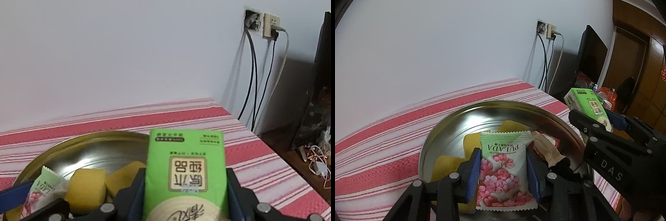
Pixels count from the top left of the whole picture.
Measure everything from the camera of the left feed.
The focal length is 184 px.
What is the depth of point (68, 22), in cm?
31.9
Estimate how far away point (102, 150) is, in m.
0.28
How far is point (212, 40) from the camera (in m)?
0.50
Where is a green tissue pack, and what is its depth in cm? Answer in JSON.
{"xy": [185, 176], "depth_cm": 10.7}
